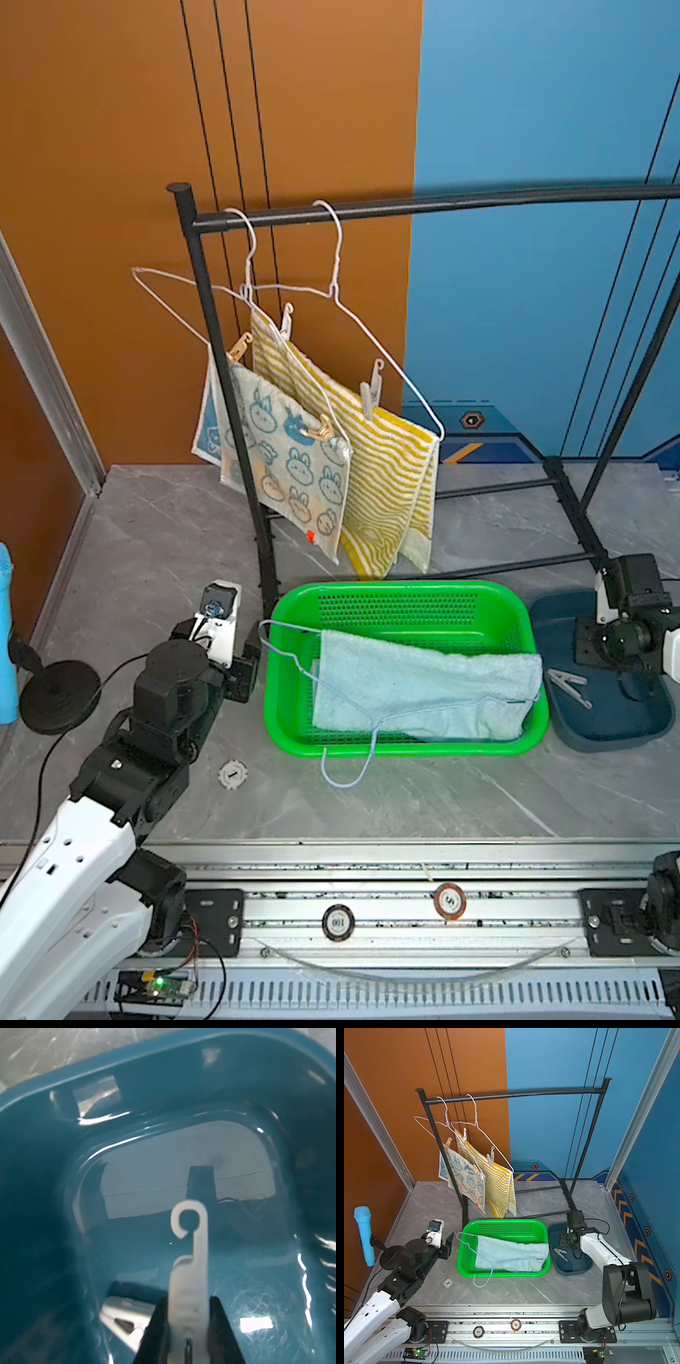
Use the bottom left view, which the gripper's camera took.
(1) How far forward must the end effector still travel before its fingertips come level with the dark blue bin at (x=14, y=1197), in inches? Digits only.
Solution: 1.3
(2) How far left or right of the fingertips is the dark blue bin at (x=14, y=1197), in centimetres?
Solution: left 8.5
